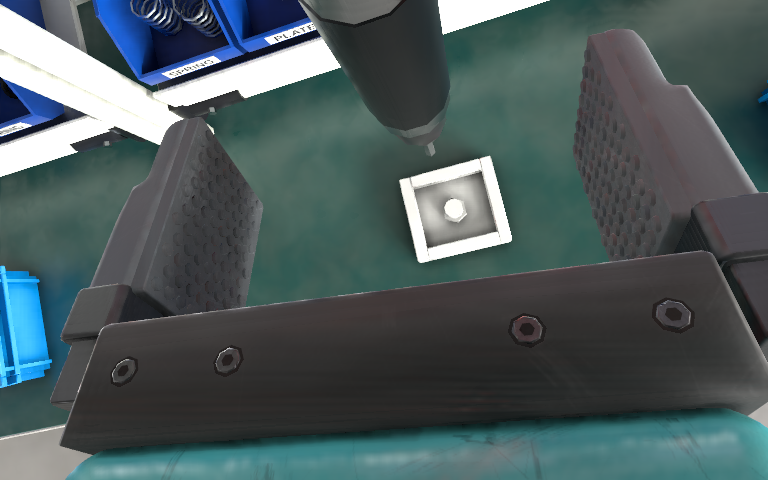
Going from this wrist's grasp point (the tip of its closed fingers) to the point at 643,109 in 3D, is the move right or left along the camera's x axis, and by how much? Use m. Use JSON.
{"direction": "right", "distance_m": 0.046}

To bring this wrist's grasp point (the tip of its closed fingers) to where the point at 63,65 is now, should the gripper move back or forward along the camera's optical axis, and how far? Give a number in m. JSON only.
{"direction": "forward", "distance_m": 0.243}

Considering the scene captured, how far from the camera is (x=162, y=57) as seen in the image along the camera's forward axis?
0.463 metres

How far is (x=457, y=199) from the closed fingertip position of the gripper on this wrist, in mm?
377

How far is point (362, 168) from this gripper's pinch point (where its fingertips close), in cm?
41.0

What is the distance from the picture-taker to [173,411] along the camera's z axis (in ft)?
0.221

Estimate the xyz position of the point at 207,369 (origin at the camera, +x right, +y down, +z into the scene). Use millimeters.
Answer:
(-26, 19, 70)

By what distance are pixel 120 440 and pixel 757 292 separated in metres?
0.092

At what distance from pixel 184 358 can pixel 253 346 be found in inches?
0.45

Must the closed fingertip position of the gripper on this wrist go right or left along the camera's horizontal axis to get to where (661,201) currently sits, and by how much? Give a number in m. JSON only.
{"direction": "right", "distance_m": 0.043}

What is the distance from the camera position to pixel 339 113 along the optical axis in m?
0.545

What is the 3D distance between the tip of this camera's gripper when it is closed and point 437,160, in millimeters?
397

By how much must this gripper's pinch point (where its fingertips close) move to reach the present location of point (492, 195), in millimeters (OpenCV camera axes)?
(107, -17, 350)

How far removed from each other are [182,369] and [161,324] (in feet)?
0.033

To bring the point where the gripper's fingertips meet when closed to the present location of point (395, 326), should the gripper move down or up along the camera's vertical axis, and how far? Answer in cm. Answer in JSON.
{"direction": "down", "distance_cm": 4.1}

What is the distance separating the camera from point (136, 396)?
7.0 centimetres

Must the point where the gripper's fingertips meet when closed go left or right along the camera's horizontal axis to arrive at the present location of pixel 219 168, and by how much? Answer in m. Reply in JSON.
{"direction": "left", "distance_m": 0.048}

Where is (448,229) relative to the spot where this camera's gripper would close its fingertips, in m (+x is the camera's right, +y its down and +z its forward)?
(0.065, 0.017, 0.368)

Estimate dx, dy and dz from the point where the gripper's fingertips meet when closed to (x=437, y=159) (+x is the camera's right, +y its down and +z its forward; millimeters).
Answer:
(56, -60, 389)

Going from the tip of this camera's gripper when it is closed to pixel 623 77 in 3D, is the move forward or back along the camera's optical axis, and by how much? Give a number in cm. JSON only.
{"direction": "back", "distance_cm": 3.4}
